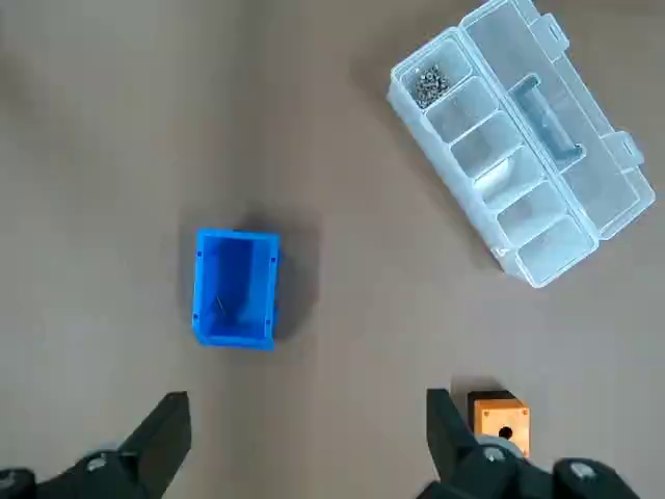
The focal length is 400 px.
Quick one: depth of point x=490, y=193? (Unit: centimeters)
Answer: It's about 61.0 cm away.
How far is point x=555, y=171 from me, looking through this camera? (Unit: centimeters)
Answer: Approximately 53.3 cm.
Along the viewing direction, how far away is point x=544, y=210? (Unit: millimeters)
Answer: 584 mm, roughly.
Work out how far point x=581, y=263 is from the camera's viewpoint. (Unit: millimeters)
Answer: Looks like 639 mm.
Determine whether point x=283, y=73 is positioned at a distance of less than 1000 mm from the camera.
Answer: Yes
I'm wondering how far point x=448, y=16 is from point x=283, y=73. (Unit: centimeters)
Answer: My estimate is 26.7 cm.
